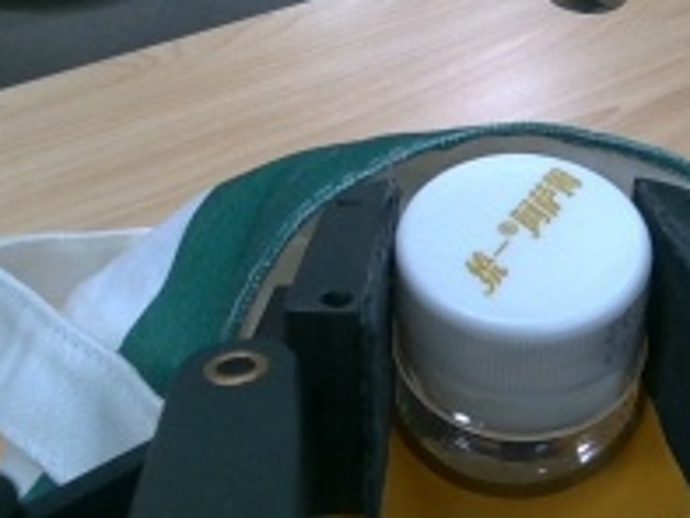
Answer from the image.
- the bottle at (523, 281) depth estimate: 0.077 m.
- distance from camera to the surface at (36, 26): 1.733 m.
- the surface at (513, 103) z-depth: 0.381 m.
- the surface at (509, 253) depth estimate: 0.080 m.
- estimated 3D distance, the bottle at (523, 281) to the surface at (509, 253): 0.004 m.
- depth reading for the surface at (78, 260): 0.250 m.
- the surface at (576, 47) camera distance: 0.411 m.
